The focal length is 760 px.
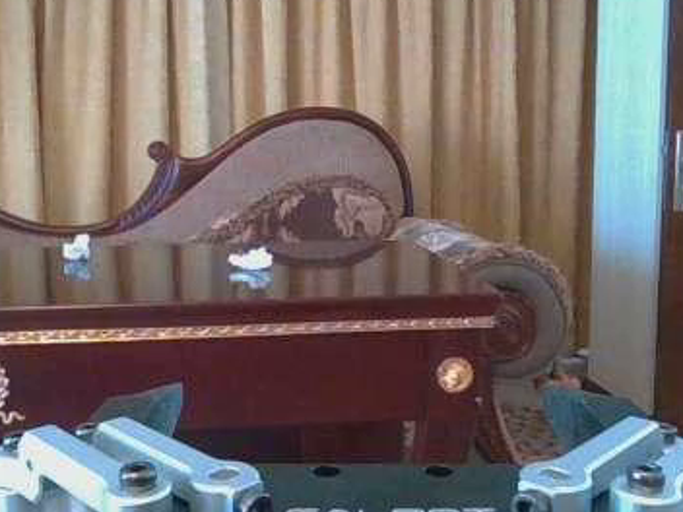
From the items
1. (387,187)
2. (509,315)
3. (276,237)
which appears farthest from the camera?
(387,187)

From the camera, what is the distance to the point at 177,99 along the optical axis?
9.419 feet

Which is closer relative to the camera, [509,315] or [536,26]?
[509,315]

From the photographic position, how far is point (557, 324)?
1717 mm

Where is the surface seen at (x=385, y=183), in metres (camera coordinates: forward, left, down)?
(2.459, -0.141, -0.237)

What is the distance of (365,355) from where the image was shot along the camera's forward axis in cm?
88.4

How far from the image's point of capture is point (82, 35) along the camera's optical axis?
2799 mm

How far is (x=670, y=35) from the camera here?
2186 millimetres

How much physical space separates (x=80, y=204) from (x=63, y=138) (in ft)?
0.85

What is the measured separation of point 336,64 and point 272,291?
7.294 feet

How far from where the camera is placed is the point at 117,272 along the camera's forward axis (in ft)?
3.28

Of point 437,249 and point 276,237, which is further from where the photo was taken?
point 276,237

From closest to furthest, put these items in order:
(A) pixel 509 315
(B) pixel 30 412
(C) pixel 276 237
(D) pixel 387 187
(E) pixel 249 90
(B) pixel 30 412 → (A) pixel 509 315 → (C) pixel 276 237 → (D) pixel 387 187 → (E) pixel 249 90

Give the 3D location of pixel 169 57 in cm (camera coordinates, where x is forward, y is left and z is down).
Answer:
(284.6, 65.3, -75.8)

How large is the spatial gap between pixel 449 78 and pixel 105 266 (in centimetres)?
224.7

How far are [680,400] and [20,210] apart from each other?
2.35 meters

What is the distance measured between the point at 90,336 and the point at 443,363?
0.40 metres

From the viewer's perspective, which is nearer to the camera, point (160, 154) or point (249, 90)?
point (160, 154)

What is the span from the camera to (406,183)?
252.6 cm

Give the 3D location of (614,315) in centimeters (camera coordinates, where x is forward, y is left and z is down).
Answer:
(263.6, -93.8, 20.2)

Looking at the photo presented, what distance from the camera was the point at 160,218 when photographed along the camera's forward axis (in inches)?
93.94

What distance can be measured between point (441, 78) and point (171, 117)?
1082 millimetres

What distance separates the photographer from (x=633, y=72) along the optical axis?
244.3cm
